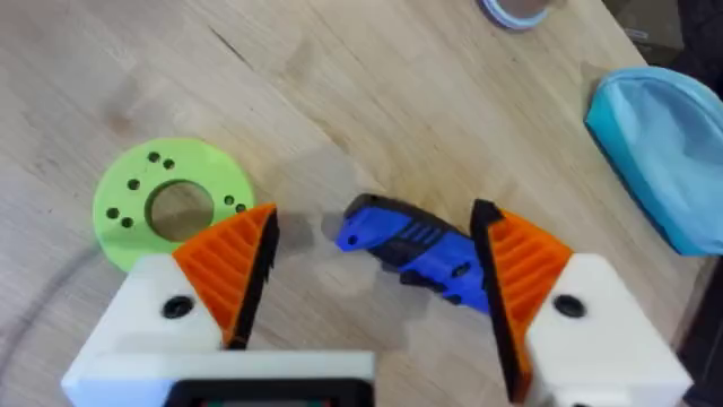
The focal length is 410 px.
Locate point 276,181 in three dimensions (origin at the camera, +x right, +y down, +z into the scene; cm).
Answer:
(-6.3, -1.1, 28.6)

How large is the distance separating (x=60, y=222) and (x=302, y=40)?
19.2 centimetres

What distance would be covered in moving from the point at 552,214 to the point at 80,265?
0.370 m

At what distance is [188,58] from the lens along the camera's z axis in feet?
0.878

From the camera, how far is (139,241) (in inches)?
9.25

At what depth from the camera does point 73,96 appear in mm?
242

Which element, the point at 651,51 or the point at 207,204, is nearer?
the point at 207,204

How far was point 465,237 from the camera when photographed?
0.983 ft

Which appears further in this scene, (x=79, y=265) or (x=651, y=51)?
(x=651, y=51)

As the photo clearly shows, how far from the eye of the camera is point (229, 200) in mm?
260

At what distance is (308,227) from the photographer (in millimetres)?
293

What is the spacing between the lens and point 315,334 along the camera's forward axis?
0.956 feet

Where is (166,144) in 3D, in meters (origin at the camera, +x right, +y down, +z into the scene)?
(-0.118, -0.031, 0.243)

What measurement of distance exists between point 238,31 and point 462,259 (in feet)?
0.727

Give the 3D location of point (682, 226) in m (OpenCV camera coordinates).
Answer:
(0.317, 0.029, 0.413)

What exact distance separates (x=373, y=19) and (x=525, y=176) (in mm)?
191

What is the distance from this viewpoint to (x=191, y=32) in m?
0.269

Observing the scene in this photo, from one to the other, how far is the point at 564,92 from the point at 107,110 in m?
0.381

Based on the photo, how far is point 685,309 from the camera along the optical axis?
0.454 m

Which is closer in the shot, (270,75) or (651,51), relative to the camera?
(270,75)

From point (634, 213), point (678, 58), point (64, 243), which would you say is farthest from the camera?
point (678, 58)

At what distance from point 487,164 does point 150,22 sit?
0.273 meters

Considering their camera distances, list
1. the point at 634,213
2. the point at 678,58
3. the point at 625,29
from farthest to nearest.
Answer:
1. the point at 678,58
2. the point at 625,29
3. the point at 634,213
